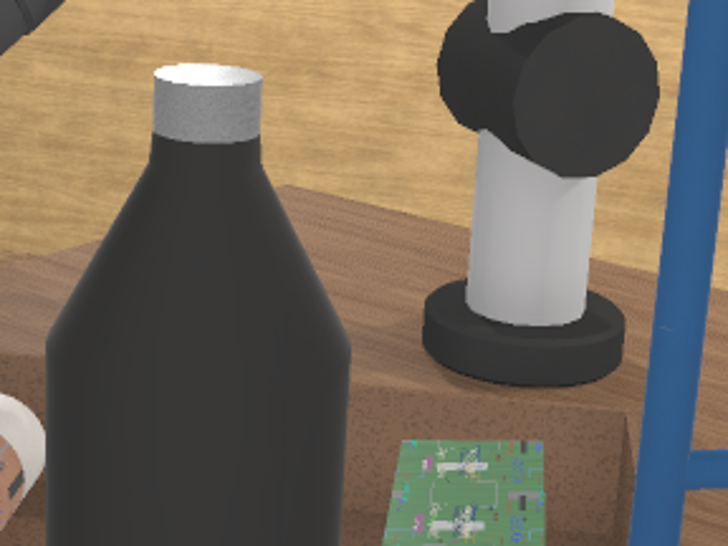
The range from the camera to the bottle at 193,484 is 43 cm.
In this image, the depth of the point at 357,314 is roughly 119 cm.
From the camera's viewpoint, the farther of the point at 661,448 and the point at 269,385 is the point at 269,385.
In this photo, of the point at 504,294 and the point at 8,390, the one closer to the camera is the point at 8,390.
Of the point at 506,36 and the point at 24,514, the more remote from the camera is the point at 506,36.
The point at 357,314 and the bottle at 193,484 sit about 76 cm from each other.
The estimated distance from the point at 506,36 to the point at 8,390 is 39 cm.
